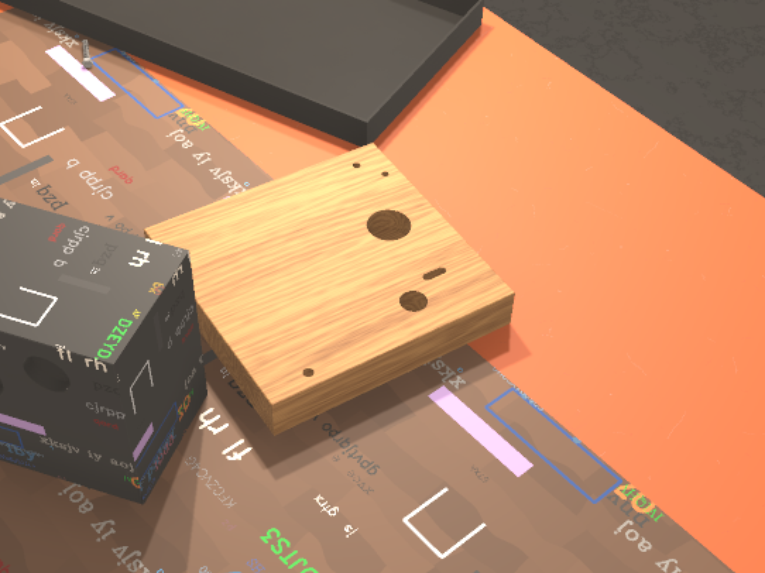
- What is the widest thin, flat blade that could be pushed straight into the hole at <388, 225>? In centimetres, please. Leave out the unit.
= 2.7
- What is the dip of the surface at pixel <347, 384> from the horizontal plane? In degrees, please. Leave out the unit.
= 90
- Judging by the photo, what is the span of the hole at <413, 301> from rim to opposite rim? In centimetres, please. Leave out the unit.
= 1.6
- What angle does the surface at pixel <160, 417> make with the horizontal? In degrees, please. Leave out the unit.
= 90
